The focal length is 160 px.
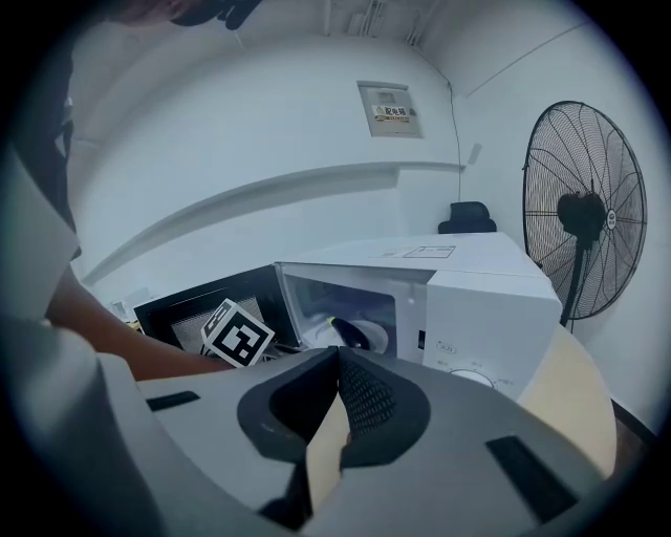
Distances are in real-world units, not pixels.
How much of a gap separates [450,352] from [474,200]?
162.5cm

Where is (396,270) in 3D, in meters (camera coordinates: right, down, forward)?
(0.055, 0.001, 0.140)

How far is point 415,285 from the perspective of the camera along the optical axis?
131 millimetres

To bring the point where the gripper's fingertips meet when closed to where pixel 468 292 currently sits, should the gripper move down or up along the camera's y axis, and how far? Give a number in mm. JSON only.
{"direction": "up", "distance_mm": 40}

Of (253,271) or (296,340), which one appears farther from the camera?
(296,340)

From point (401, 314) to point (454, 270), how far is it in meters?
0.071

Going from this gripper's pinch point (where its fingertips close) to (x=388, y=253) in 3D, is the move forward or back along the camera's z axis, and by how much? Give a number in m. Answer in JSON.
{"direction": "forward", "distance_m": 0.091}

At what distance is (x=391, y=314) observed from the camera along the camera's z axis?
0.403 metres

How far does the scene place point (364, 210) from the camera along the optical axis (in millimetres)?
1171

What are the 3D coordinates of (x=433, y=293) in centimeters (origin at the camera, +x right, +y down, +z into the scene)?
(6.1, 1.5, 9.1)

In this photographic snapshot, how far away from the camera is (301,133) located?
2.821 ft

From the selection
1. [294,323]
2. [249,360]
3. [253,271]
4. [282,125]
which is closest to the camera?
[249,360]

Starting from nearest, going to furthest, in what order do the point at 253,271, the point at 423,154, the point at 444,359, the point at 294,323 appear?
the point at 444,359
the point at 253,271
the point at 294,323
the point at 423,154

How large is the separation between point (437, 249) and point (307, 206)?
109.1cm

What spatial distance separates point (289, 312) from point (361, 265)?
11.35 inches

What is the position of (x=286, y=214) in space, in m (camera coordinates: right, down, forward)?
(-0.371, -0.403, 1.102)

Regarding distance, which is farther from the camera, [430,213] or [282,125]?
[430,213]

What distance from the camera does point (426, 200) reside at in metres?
1.107

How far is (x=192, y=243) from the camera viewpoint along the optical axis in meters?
1.032

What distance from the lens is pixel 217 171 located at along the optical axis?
2.746 feet

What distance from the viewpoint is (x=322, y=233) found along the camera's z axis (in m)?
1.169

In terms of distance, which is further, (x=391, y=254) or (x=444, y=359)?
(x=391, y=254)

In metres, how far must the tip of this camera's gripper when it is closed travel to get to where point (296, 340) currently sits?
0.352

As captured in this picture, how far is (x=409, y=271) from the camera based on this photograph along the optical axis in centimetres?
13.0

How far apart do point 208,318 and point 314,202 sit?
102.2 cm

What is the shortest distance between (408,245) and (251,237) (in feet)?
3.854

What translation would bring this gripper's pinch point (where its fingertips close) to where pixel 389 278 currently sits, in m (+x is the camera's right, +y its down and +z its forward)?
(0.058, -0.044, 0.044)
